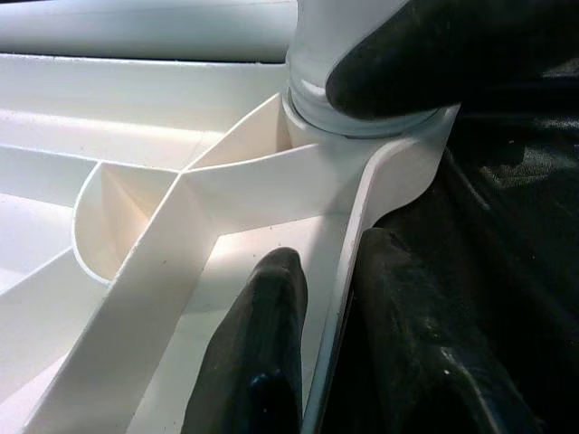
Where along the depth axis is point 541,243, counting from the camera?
10.4 centimetres
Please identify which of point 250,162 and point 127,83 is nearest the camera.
point 250,162
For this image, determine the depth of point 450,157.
13.2 centimetres
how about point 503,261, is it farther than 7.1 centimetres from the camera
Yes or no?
yes
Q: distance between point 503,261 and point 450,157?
4.4 centimetres
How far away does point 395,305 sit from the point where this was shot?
6.5 centimetres
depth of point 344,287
8.3 centimetres
